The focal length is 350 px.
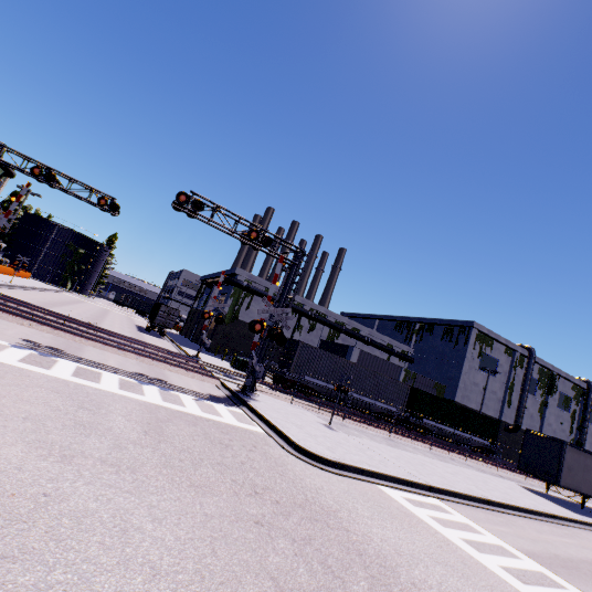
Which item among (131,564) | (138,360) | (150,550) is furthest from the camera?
(138,360)

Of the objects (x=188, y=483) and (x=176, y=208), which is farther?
(x=176, y=208)

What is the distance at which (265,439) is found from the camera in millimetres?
11993

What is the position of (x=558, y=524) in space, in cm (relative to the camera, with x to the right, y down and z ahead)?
(1200, 1042, 1665)

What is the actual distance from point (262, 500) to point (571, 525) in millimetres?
18624

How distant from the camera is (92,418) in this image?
798 centimetres

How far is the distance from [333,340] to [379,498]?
39995 millimetres

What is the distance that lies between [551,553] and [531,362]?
158 feet

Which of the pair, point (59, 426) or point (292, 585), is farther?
point (59, 426)

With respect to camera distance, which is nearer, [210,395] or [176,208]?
[210,395]

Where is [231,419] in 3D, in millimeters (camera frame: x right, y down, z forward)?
(-2331, 4453, 13012)

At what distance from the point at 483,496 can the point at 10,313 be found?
22201 mm

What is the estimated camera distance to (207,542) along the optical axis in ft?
16.4

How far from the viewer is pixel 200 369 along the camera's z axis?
2240 cm

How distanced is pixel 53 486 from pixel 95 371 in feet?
27.3

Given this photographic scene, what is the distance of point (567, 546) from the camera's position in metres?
13.0

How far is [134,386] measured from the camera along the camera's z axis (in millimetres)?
12460

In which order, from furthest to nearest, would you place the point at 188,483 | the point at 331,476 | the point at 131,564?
the point at 331,476, the point at 188,483, the point at 131,564

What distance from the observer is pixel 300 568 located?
5250mm

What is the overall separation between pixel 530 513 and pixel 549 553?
6.22 meters

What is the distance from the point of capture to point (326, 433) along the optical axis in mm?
15925

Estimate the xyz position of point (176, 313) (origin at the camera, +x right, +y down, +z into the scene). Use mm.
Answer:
(-13699, 1964, 40612)

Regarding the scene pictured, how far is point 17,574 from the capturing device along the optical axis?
338 centimetres
